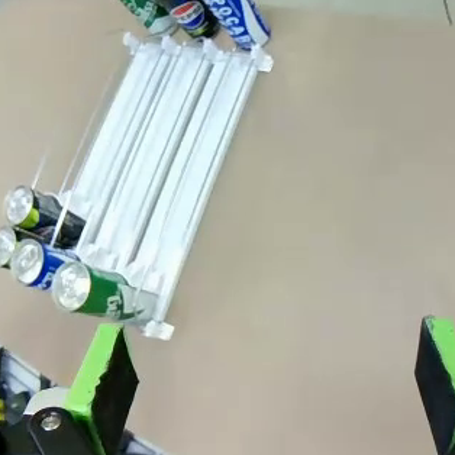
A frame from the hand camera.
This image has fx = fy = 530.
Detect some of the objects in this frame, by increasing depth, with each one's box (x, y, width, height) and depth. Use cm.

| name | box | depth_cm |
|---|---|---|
| green soda can | [51, 261, 105, 61] | 49.2 |
| blue soda can | [10, 239, 64, 51] | 52.3 |
| black soda can | [4, 185, 81, 63] | 57.8 |

